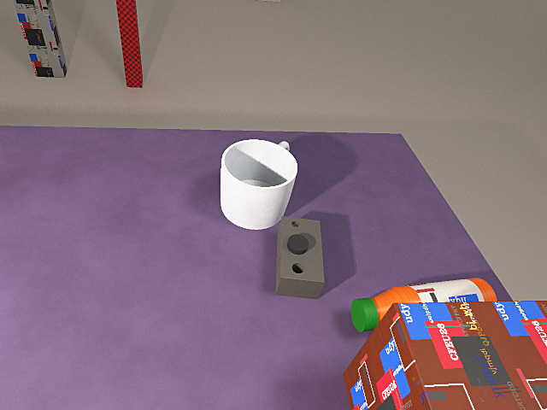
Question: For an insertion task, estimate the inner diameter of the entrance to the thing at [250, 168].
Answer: 7.8 cm.

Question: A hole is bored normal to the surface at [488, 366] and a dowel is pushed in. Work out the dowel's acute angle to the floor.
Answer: 90 degrees.

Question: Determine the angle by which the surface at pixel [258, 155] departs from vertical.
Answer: 1 degree.

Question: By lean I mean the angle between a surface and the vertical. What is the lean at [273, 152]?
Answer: 0 degrees.

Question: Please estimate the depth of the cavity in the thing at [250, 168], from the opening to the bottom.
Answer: 5.9 cm.

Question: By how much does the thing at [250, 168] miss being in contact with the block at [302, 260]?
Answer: 1.1 cm.

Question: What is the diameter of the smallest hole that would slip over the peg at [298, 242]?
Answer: 2.2 cm.

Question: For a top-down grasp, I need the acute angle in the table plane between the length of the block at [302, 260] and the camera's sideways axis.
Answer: 88 degrees.

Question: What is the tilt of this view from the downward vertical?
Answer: 45 degrees.

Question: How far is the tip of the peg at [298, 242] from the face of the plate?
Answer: 0.7 cm.

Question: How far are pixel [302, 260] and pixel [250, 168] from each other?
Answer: 15.0 cm.

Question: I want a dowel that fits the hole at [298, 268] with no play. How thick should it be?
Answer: 1.2 cm.

